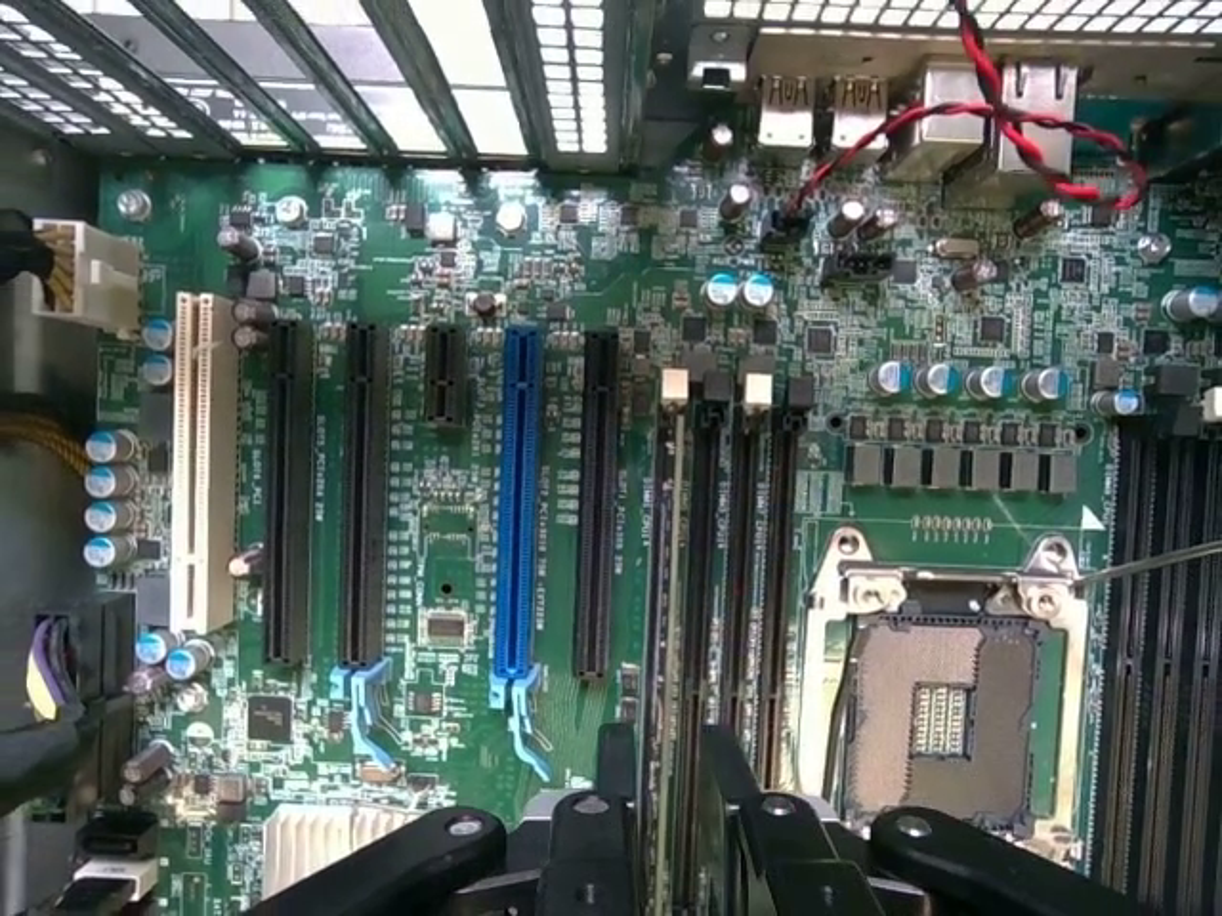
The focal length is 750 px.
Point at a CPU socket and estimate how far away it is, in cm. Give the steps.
Position in the image: (942, 707)
Endpoints: (809, 676), (1081, 696)
Apparent span = sqrt((1081 - 809)^2 + (696 - 676)^2) = 273 px
Actual span: about 7.5 cm
Distance = focal length * actual span / apparent span = 750 * 7.5 / 273 = 20.6 cm
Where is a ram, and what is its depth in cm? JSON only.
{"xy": [667, 613], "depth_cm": 20.2}
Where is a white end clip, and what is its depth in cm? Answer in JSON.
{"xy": [671, 390], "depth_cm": 18.2}
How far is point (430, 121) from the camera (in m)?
0.172
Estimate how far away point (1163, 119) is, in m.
0.189
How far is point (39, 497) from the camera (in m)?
0.189
